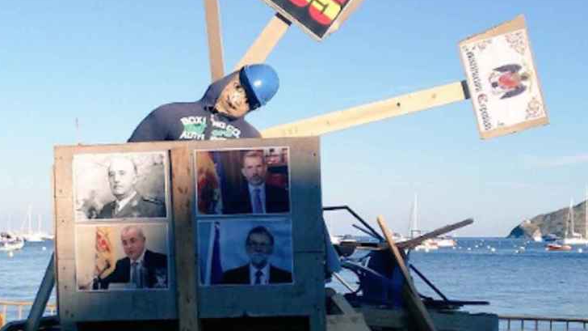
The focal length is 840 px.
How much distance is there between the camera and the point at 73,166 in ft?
12.9

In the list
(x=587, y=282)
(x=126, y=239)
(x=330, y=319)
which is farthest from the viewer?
(x=587, y=282)

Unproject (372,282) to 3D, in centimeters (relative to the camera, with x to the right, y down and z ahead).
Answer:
(55, 82, 592)

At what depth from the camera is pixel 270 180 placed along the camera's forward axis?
3.94 meters

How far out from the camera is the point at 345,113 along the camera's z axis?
20.0 ft

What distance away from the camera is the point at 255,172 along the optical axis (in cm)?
393

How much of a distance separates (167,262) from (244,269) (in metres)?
0.37

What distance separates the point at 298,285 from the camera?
13.1ft

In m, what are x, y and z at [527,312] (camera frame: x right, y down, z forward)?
(9.34, 5.90, 34.18)

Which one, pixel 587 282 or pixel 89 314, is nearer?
pixel 89 314

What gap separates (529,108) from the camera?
578cm

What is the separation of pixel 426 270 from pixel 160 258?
7653 centimetres

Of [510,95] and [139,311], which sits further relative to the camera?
[510,95]

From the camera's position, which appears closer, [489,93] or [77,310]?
[77,310]

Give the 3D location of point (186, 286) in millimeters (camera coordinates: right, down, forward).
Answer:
(-511, 578, 3982)

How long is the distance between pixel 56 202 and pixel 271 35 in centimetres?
282

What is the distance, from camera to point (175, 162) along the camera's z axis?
12.9ft

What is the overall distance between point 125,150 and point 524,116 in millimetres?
3022

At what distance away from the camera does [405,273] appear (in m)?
5.40

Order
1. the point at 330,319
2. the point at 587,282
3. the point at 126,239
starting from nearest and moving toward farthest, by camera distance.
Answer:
1. the point at 126,239
2. the point at 330,319
3. the point at 587,282

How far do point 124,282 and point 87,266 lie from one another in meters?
0.19

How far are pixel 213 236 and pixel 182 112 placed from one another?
112 cm

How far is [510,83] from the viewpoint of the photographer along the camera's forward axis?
5.82 meters
